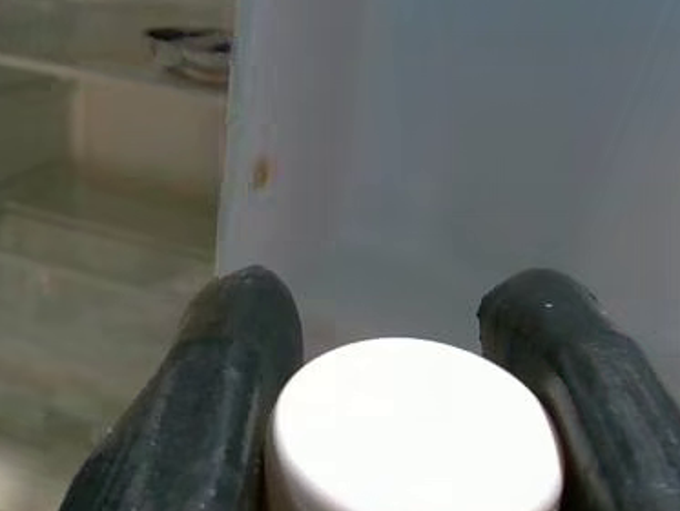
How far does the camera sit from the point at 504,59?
Roughly 0.308 metres.
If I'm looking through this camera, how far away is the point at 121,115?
0.881 metres, roughly.
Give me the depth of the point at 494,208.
About 0.330 metres.
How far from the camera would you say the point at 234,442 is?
That's 0.064 metres.
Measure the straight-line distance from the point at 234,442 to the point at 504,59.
0.275 metres or so.
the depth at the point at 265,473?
Looks like 0.068 metres.
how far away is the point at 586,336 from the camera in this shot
That's 0.076 metres.
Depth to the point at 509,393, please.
About 0.073 metres from the camera.
